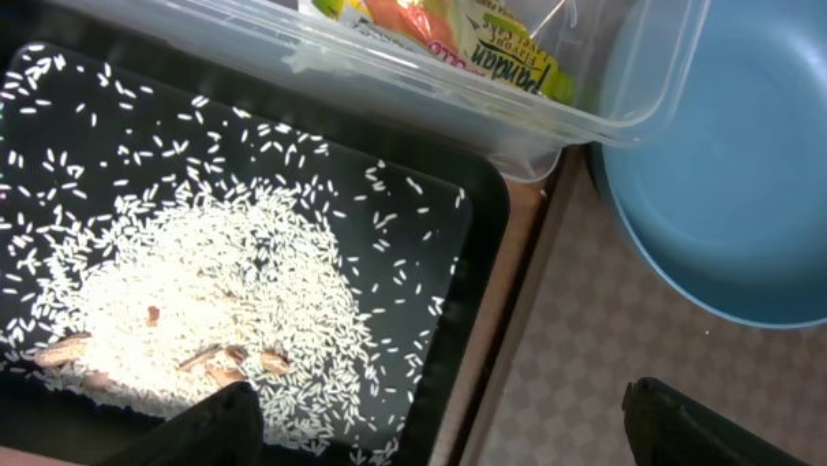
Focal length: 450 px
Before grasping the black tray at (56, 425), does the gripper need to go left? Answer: Yes
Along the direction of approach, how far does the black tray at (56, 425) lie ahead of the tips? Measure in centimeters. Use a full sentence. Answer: The gripper's remaining advance to be level with the black tray at (56, 425) is 8.5 cm.
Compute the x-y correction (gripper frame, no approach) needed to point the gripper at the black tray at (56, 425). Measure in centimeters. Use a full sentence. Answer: The in-plane displacement from the gripper axis to the black tray at (56, 425) amounts to 18.9 cm to the left and 10.3 cm down.
